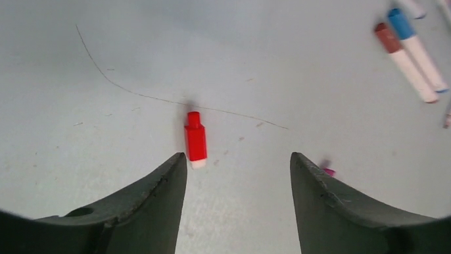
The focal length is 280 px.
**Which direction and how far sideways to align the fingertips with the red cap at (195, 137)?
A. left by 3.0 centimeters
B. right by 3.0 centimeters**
A. left by 3.0 centimeters

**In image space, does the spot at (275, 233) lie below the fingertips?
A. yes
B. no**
A. yes

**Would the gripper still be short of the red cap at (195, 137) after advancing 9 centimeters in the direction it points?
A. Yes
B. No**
B. No

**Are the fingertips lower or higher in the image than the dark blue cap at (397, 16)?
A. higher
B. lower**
B. lower

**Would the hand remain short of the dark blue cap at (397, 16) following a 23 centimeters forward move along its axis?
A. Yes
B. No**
B. No

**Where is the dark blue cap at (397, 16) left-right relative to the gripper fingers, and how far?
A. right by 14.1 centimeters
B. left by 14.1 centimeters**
A. right by 14.1 centimeters

